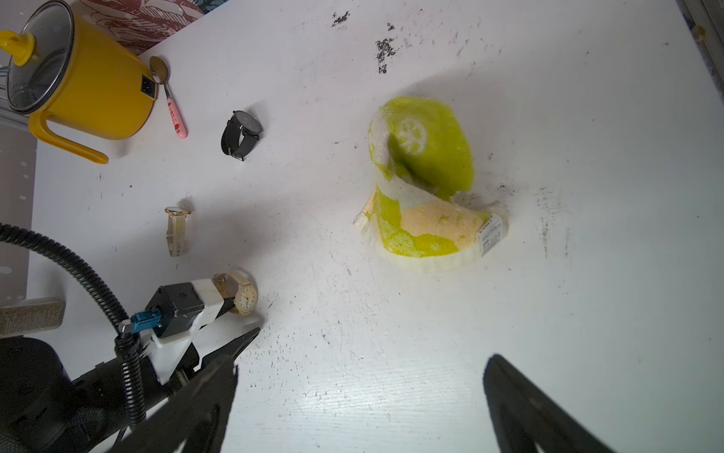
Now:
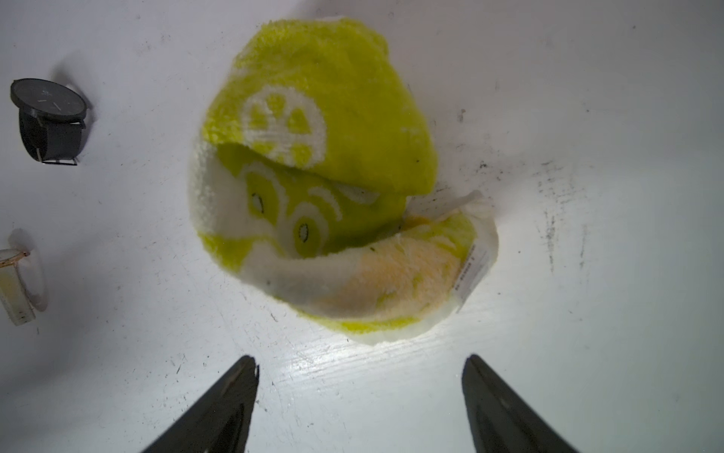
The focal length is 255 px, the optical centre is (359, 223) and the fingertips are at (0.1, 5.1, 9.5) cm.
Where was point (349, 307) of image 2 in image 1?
[426, 215]
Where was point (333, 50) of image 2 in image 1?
[431, 110]
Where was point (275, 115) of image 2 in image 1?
[410, 128]
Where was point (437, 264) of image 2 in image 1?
[470, 216]
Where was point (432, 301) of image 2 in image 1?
[466, 235]
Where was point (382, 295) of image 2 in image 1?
[442, 216]
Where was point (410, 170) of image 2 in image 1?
[459, 171]
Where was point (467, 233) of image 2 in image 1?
[489, 213]
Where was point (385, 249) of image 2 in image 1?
[444, 200]
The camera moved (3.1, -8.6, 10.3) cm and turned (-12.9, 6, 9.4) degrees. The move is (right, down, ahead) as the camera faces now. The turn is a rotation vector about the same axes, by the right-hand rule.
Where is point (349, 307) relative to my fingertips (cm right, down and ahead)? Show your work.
Match in image 1: (426, 215)
Lens distortion: small
Without the rotation = (426, 215) rotated by (12.9, -6, -9.4) degrees = (393, 148)
Disparity in y = 148 − 307 = -159 px
Pixels from centre = 148 − 223 = -75 px
Depth = (focal length × move down − pixels from centre × move ahead) ÷ disparity = (255 × (-8.6) − (-75) × 10.3) ÷ (-159) = (-2193 − (-772.5)) ÷ (-159) = -1420.5 ÷ (-159) = 8.9 cm
Right of the camera ≈ -0.3 cm
Down from the camera ≈ 2.7 cm
From the fingertips = (right, down, depth) − fingertips = (-0.3, 2.7, 8.9) − (0.1, 5.1, 9.5) = (-0.4, -2.4, -0.6) cm
If I closed now, would that point be between the fingertips? no
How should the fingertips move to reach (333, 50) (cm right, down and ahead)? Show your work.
Match in image 1: (431, 110)
Lens distortion: small
Without the rotation = (431, 110) rotated by (12.9, -6, -9.4) degrees = (384, 26)
Disparity in x = 384 − 333 = 51 px
Pixels from centre = 384 − 359 = 25 px
Depth = (focal length × move right − pixels from centre × move ahead) ÷ disparity = (255 × 3.1 − 25 × 10.3) ÷ 51 = (790.5 − 257.5) ÷ 51 = 533 ÷ 51 = 10.5 cm
Right of the camera ≈ -1.1 cm
Down from the camera ≈ -6.7 cm
From the fingertips = (right, down, depth) − fingertips = (-1.1, -6.7, 10.5) − (0.1, 5.1, 9.5) = (-1.2, -11.8, 1.0) cm
If I closed now, would that point be between the fingertips? no
